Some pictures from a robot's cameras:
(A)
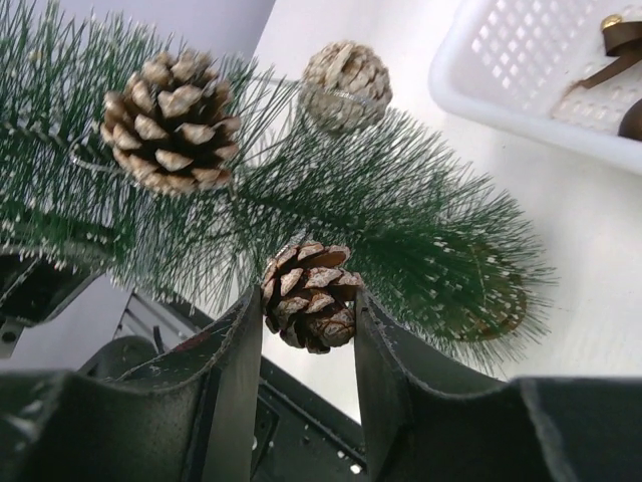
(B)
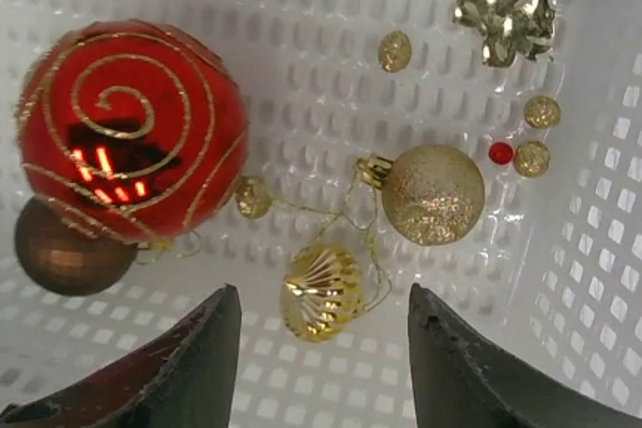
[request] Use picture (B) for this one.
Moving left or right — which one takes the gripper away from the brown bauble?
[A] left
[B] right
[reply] [B] right
